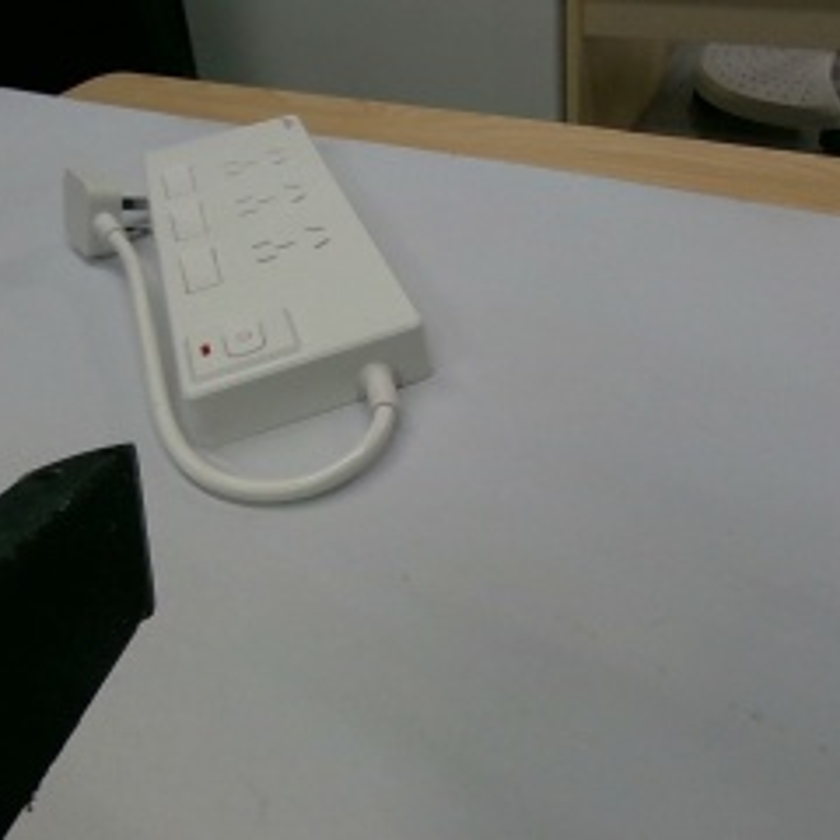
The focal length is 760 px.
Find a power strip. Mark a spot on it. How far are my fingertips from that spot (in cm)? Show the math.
Where the fingertips would meet: at (492, 463), depth ≈ 11.2 cm
Power strip: at (292, 309), depth ≈ 27.9 cm
Ahead = object depth - fingertip depth = 27.9 - 11.2 = 16.7 cm
Right of the fingertips ≈ -6.0 cm
Down from the fingertips ≈ -4.7 cm
Straight-line distance = sqrt(ahead^2 + right^2 + down^2) = sqrt(16.7^2 + (-6.0)^2 + (-4.7)^2) = 18.4 cm
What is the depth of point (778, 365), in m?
0.26
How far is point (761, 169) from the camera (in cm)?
40.5
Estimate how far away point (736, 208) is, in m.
0.34
